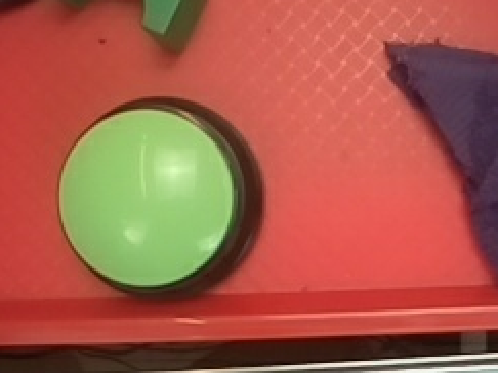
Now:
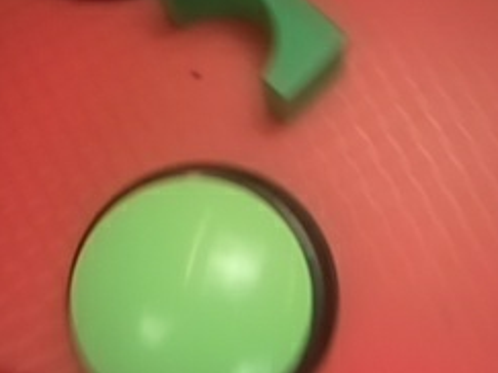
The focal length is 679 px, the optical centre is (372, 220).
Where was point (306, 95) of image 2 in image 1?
[181, 27]
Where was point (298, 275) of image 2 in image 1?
[219, 160]
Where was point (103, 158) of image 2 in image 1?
[58, 126]
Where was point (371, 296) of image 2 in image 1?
[285, 158]
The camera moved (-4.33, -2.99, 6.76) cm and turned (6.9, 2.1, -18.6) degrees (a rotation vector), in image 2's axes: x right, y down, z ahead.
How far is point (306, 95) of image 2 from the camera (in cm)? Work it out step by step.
Match in image 1: (181, 27)
Lens distortion: small
Without the rotation = (181, 27) rotated by (-6.9, -2.1, 18.6) degrees = (218, 57)
Parallax in x = 218 - 306 = -88 px
Pixels from centre = 218 - 372 = -154 px
Depth = (focal length * move right - pixels from centre * move ahead) / parallax = (679 * (-4.33) - (-154) * 6.76) / (-88) = (-2940.07 - (-1041.04)) / (-88) = -1899.03 / (-88) = 21.6 cm
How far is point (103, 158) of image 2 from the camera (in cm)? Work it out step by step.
Match in image 1: (58, 126)
Lens distortion: too large to triangulate
Depth ≈ 22.8 cm
